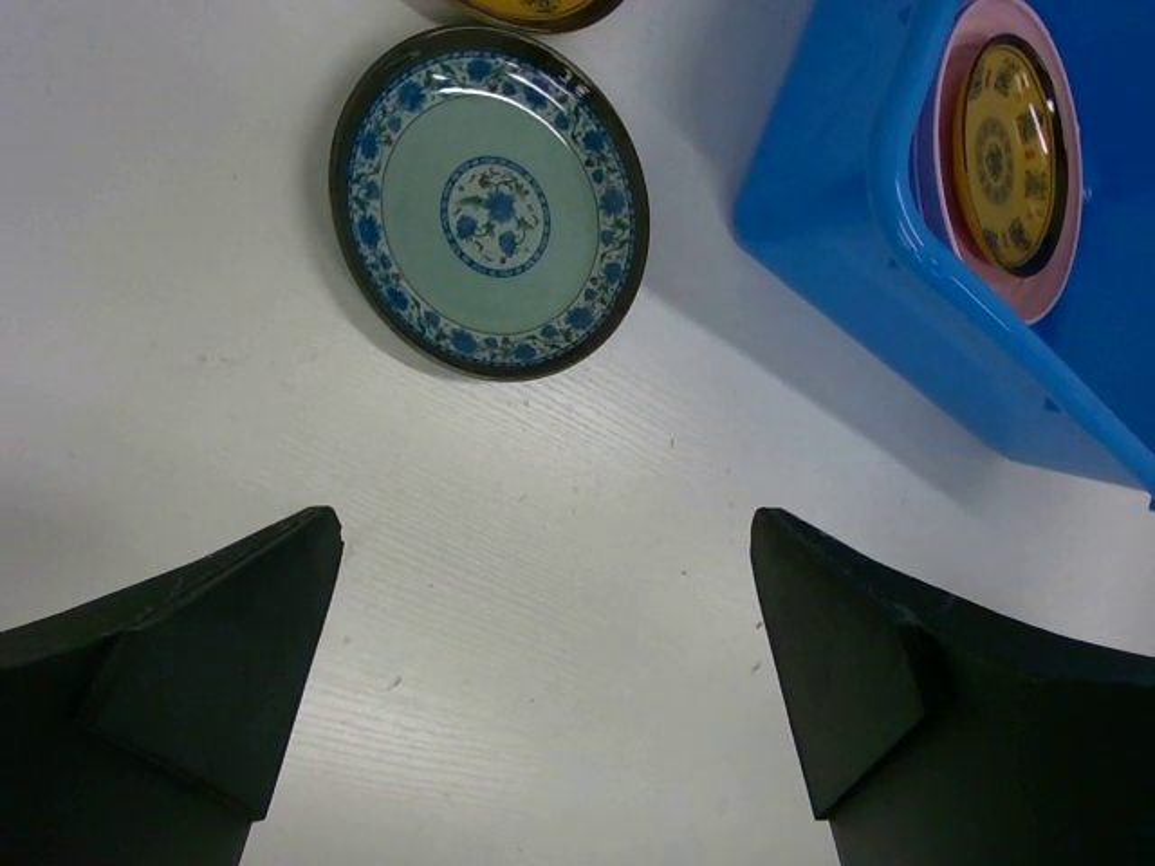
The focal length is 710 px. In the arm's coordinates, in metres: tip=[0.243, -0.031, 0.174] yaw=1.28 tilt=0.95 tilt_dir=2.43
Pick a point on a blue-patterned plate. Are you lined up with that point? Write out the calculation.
Blue-patterned plate: at (489, 202)
Where the gripper would land if lowered vertically: (366, 464)
Offset right in the image ≈ 0.056 m
Offset up in the image ≈ 0.116 m
Image right, in the arm's axes = (cos(yaw), sin(yaw)) = (cos(1.28), sin(1.28)) = (0.287, 0.958)
Image up, in the arm's axes = (-sin(yaw), cos(yaw)) = (-0.958, 0.287)
Move = offset right · image right + offset up · image up = 0.056 · (0.287, 0.958) + 0.116 · (-0.958, 0.287) = (-0.095, 0.087) m
Target = tip + move = (0.243, -0.031) + (-0.095, 0.087) = (0.148, 0.056) m
Length of the move = √((-0.095)² + 0.087²) = 0.129 m
Lined up (within 0.02 m)? 0.129 ≥ 0.02, so no
